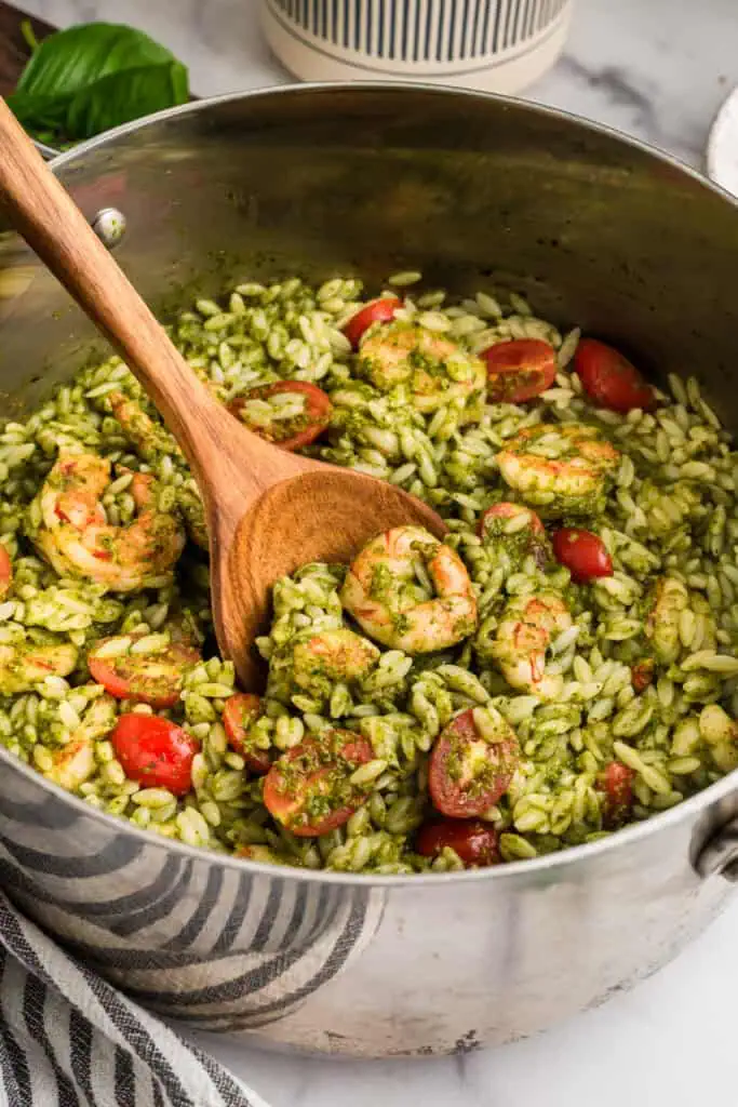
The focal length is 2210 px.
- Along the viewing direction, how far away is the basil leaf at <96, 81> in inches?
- 24.7 inches
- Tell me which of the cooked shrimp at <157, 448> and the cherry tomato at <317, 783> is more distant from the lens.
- the cooked shrimp
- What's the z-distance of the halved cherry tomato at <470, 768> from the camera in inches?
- 19.4 inches
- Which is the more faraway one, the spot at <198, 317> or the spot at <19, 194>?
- the spot at <198, 317>
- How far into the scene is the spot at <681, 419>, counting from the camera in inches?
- 23.1 inches
